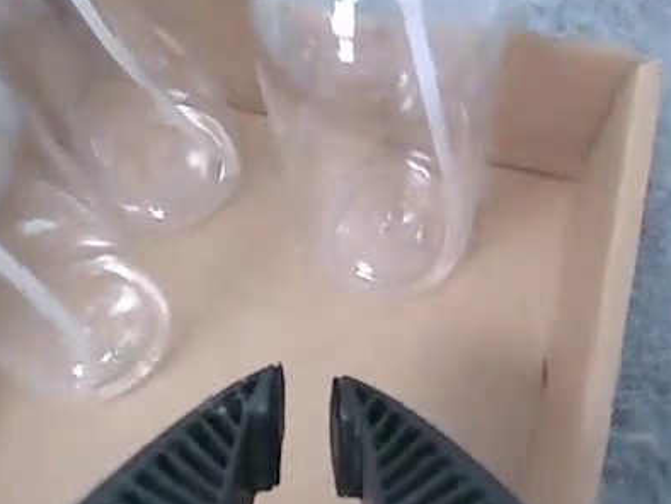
In this picture, how far from the camera is point (215, 138), in centimetres?
Answer:
23.8
Is the camera closer to point (121, 154) than to point (566, 89)? Yes or no?
Answer:
No
Can you tell how far point (557, 203) is from the camera, in centimetres?
Answer:
21.9
